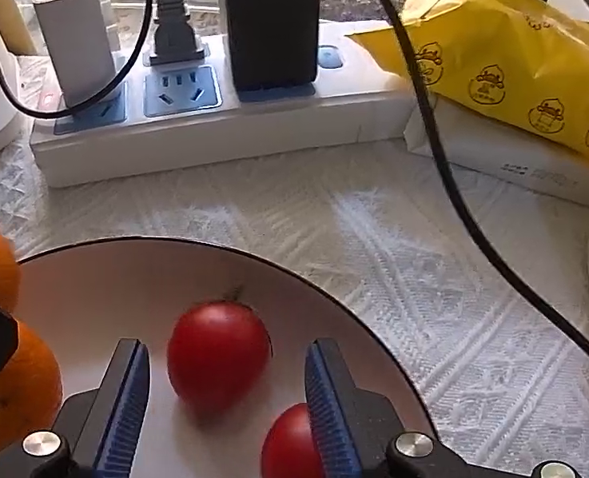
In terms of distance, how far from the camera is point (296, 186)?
209 mm

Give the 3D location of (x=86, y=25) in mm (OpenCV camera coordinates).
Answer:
(-83, -87, 174)

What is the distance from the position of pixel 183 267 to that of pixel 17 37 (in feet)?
0.763

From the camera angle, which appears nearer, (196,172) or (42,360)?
(42,360)

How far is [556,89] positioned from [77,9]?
0.645 feet

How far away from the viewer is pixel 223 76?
216 millimetres

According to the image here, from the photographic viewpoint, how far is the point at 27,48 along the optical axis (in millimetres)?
281

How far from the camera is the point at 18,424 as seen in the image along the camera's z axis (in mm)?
115

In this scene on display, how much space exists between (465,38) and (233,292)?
5.39 inches

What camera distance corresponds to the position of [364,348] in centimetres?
13.9

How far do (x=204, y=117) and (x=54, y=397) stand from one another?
128mm

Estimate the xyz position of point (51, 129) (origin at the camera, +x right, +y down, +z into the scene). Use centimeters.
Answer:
(-10.6, -4.8, 19.4)

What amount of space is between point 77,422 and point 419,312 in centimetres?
12.7

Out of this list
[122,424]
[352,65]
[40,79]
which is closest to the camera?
[122,424]

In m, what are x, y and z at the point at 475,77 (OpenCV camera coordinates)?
(0.078, -0.067, 0.190)

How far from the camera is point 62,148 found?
193 mm

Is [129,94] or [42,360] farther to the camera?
[129,94]

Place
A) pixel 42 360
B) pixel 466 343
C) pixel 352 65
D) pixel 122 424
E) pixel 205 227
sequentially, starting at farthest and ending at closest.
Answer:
pixel 352 65 → pixel 205 227 → pixel 466 343 → pixel 42 360 → pixel 122 424

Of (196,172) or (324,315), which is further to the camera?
(196,172)

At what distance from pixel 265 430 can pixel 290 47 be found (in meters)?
0.145

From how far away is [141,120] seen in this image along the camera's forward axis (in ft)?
0.647

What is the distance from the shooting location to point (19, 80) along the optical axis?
0.245 metres

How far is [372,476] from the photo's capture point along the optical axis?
0.075m
